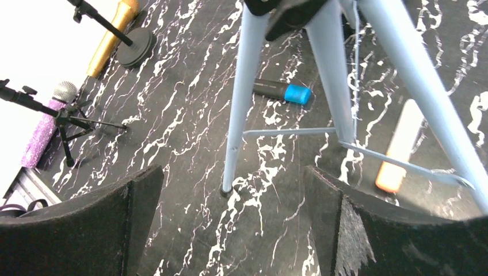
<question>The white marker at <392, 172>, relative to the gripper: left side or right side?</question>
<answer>right</answer>
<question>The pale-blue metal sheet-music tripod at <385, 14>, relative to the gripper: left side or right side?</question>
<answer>right</answer>
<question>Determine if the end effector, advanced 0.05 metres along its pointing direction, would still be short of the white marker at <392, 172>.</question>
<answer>yes</answer>
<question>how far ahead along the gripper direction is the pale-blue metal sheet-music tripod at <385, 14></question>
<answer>approx. 2.5 centimetres</answer>
